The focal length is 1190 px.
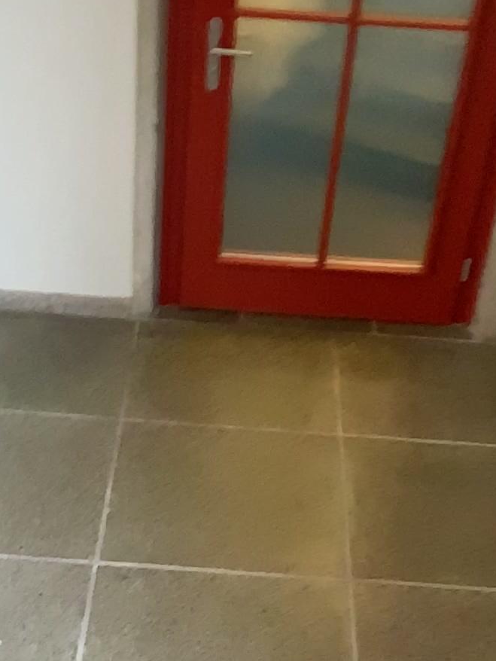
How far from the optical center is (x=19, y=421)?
383cm

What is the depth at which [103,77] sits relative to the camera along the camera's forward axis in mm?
3980

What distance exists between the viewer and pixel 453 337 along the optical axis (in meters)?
4.46

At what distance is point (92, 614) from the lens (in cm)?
316

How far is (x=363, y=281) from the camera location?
14.6 feet

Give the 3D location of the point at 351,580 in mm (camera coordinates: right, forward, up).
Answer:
(295, 3340, -707)

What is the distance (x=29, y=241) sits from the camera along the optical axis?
4309 millimetres

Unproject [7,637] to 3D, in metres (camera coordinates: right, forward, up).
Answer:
(-0.63, 3.06, -0.80)

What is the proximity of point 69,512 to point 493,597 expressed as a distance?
1.25 m

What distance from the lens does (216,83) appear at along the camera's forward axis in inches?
159

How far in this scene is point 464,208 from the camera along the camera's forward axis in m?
4.24

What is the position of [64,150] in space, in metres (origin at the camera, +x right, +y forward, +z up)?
(-0.63, 4.12, 0.61)

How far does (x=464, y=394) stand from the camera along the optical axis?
416cm
